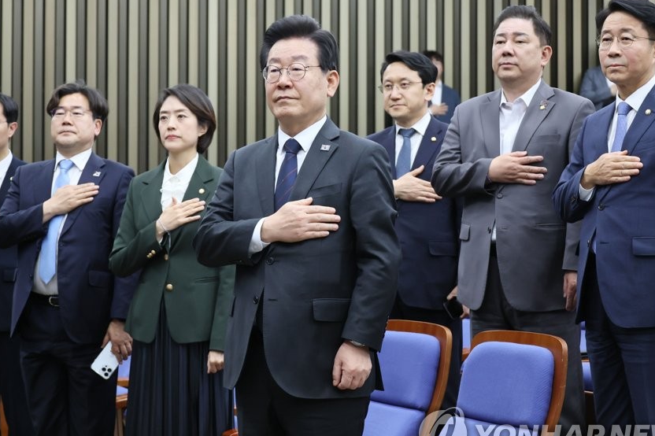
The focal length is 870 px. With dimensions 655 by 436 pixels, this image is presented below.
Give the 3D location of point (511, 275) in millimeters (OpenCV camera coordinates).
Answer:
(603, 187, 2860)

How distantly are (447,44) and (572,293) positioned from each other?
4377mm

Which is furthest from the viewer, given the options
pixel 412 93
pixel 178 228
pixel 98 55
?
pixel 98 55

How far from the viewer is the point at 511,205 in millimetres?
2908

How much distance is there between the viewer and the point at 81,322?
10.4ft

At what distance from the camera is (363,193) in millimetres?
2053

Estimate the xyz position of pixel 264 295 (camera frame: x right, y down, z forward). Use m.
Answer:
(-0.15, 0.18, 2.03)

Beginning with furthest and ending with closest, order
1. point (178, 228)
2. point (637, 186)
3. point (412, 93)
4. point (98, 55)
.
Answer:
1. point (98, 55)
2. point (412, 93)
3. point (178, 228)
4. point (637, 186)

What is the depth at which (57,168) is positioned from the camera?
3456 mm

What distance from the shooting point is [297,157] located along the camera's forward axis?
7.11 ft

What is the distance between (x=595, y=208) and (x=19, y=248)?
2123mm

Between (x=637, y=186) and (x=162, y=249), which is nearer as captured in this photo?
(x=637, y=186)

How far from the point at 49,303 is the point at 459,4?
4692mm

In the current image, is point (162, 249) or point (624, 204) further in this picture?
point (162, 249)

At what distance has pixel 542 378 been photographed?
234 centimetres

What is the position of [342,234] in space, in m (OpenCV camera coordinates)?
(0.03, 0.04, 2.06)

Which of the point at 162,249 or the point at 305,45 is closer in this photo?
the point at 305,45

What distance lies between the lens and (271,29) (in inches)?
86.7

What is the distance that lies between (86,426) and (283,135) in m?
1.59

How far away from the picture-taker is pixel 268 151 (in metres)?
2.21

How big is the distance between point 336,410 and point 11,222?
1.78 meters

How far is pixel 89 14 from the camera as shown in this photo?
6.38m

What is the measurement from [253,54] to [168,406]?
13.3 feet
